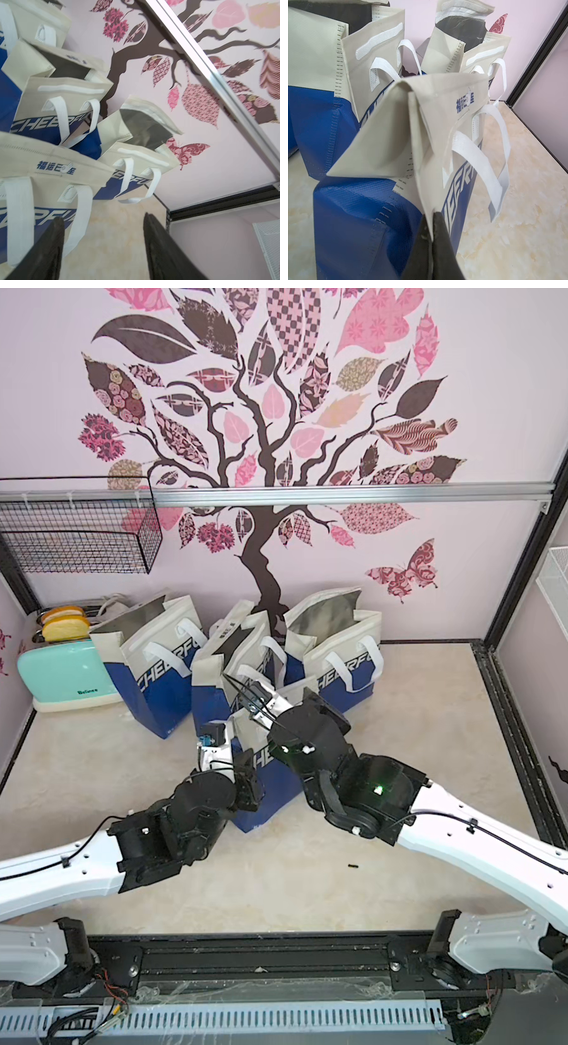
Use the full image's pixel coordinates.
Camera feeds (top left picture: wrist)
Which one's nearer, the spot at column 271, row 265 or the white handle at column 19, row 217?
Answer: The white handle at column 19, row 217
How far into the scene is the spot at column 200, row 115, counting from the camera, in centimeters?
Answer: 57.9 cm
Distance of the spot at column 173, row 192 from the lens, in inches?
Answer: 30.4 in
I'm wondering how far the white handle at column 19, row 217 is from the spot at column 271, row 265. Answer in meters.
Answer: 0.632 m
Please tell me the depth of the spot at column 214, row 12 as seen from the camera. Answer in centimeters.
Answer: 43.8 cm
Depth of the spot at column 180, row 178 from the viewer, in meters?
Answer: 0.727 m
